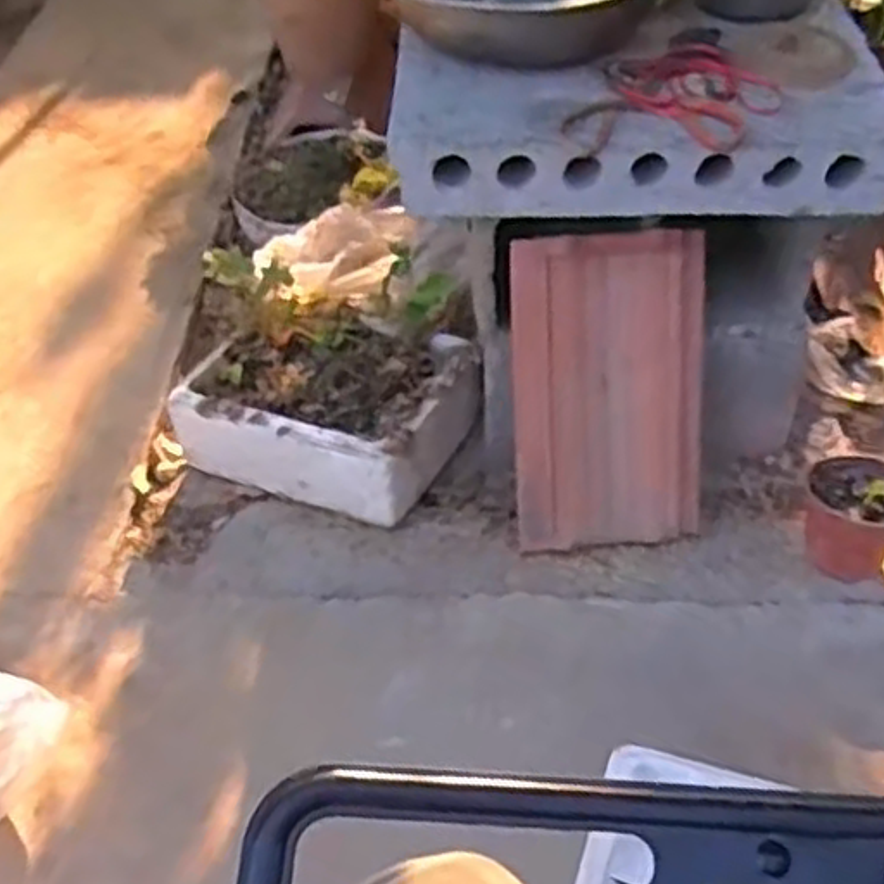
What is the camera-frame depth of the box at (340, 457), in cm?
129.7
